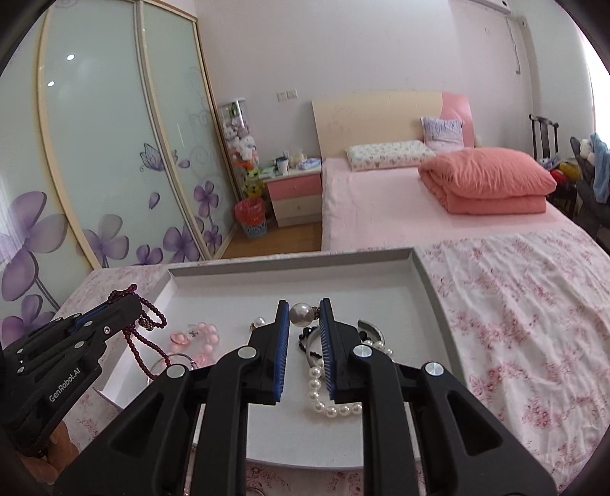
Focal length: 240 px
Please determine whether the large pearl located at (x=301, y=315) is closer to the camera than the point at (x=194, y=184). Format: JSON
=> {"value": true}
Along the viewing direction, how far away is the point at (x=167, y=67), in meters? Format: JSON
=> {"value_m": 1.10}
The point at (x=233, y=62) is how far from the camera, in meters? Format: JSON
=> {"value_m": 1.56}
Which is at a greater distance from the camera, the point at (x=383, y=289) or the point at (x=383, y=128)? Format: JSON
=> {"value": "point at (x=383, y=128)"}
I want to know how far the point at (x=152, y=263) is from the camera. [meters] Format: JSON
=> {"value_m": 1.12}
